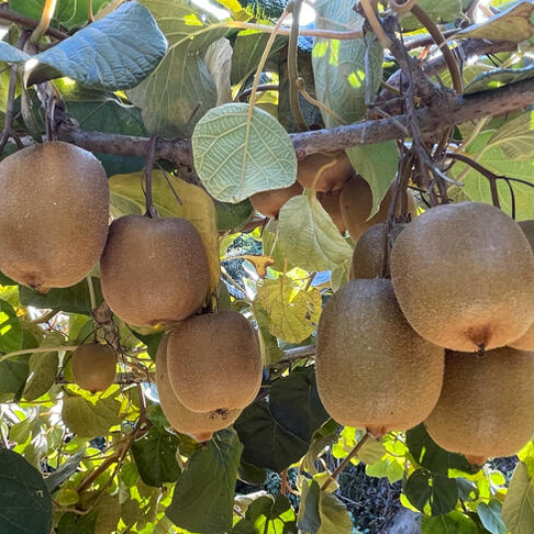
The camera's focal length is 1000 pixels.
[request] what's the real distance the small twig at x=149, y=178 to the yellowing leaf at x=170, y=208
[reply] I get 2.0 in.
[request] What's the distance to the brown fuzzy kiwi at x=375, y=360 from the camera position?
[reply] 17.2 in from the camera.
[request] Where along the depth axis is the large green leaf at x=344, y=57, counting from the camera?
[reply] It's about 20.0 in away.
[request] Estimate depth: the small twig at x=149, y=178.
[reply] The camera is 19.4 in from the small twig at x=149, y=178.
[request] What's the distance to the yellowing leaf at x=170, y=208 from the camera position?
[reply] 21.3 in, roughly.
[request] Less than 40 in between the lens and the pale green leaf at x=242, y=153? Write 1 for yes and 0 for no.
[reply] 1
[request] Depth of the point at x=81, y=263 from the viewer?
[reply] 17.9 in or so.
